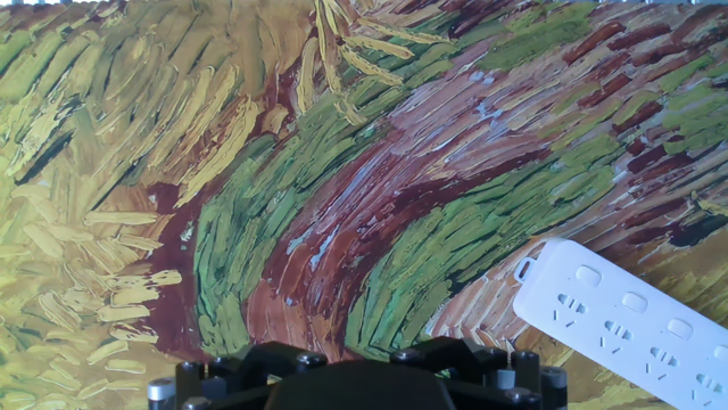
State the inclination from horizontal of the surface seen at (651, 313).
about 2°
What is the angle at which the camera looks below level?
about 89°
